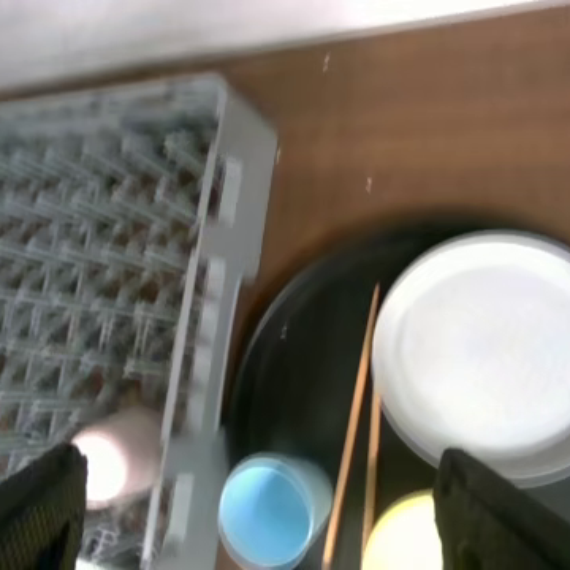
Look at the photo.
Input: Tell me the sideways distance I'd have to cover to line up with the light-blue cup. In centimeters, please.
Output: right: 1.5
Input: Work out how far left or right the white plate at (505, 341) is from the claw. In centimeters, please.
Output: right: 19.6
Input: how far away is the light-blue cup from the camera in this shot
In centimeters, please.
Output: 41.2
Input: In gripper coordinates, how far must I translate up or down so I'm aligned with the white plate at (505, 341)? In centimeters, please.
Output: down: 14.0
